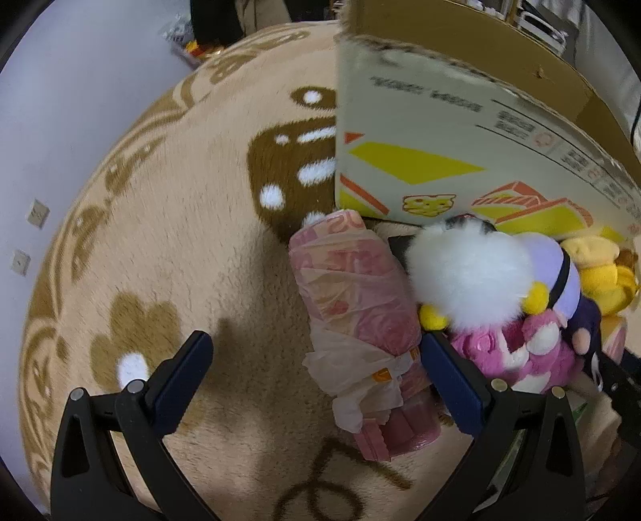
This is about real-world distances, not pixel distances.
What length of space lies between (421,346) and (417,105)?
9.5cm

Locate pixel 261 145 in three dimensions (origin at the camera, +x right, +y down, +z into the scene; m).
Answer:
(-0.042, -0.088, 0.170)

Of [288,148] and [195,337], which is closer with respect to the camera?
[195,337]

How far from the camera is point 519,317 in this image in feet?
0.260

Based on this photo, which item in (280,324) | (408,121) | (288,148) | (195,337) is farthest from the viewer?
(288,148)

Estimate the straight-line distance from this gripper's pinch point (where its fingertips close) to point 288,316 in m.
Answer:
0.017

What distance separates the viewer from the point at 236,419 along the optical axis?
11.7 centimetres

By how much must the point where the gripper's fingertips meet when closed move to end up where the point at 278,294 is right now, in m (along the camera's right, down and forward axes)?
(-0.022, -0.016, 0.010)

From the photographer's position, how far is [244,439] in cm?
11.3

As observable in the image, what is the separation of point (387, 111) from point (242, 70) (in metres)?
0.250

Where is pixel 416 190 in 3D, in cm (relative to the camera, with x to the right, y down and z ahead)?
(4.8, -3.4, 10.9)

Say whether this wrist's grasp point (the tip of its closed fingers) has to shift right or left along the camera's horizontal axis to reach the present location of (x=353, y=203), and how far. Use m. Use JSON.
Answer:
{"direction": "right", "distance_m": 0.021}

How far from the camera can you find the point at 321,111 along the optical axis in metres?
0.180

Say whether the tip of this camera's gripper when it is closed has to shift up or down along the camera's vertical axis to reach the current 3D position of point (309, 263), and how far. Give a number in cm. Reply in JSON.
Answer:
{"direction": "up", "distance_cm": 3.4}

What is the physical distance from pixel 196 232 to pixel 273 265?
0.061 m

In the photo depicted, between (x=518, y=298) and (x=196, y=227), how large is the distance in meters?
0.187

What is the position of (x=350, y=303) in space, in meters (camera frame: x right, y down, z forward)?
(0.014, 0.017, 0.100)

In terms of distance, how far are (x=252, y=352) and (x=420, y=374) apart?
0.090 meters

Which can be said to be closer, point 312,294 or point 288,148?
point 312,294

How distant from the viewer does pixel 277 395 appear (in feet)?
0.400

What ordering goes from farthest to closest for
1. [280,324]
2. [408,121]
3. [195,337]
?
1. [280,324]
2. [195,337]
3. [408,121]

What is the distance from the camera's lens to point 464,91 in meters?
0.048

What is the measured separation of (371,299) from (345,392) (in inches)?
1.67

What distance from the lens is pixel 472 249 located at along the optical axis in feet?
0.249

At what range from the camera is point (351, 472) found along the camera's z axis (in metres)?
0.104

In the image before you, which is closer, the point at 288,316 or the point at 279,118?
the point at 288,316

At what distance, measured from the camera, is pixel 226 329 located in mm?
134
